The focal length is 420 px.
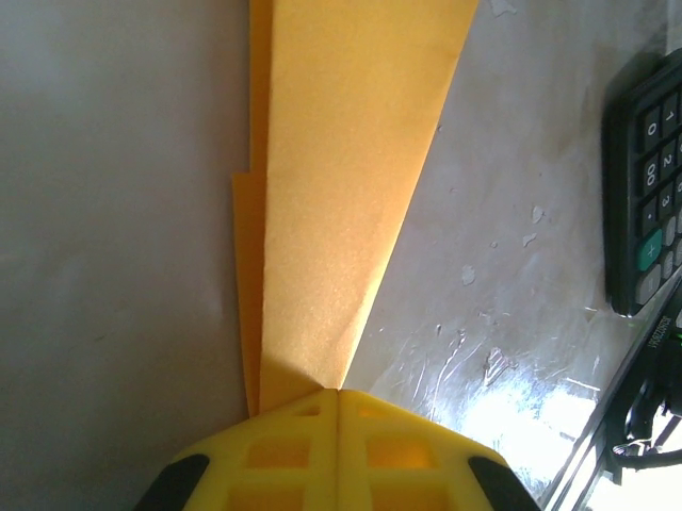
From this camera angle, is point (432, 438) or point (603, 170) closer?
point (432, 438)

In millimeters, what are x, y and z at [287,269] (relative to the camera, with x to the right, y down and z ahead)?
(-9, 2, 77)

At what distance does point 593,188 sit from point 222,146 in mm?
180

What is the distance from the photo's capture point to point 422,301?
114 mm

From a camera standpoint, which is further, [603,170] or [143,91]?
[603,170]

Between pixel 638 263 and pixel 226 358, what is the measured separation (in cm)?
21.7

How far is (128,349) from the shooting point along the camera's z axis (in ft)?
0.213

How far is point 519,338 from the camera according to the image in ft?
0.522

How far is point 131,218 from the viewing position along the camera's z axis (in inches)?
2.46

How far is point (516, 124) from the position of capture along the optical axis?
5.28 inches

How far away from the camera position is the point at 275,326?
7.7cm

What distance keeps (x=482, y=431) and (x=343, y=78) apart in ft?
0.429

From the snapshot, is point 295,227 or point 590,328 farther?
point 590,328

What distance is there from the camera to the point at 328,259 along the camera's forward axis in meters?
0.083

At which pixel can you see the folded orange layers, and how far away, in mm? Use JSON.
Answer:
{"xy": [341, 192], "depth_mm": 82}

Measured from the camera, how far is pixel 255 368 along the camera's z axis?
0.078 metres

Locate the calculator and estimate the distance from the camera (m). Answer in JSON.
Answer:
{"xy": [648, 192], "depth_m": 0.194}

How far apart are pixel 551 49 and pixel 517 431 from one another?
0.147 m

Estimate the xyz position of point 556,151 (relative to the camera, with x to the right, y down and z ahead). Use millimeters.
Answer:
(84, -40, 157)
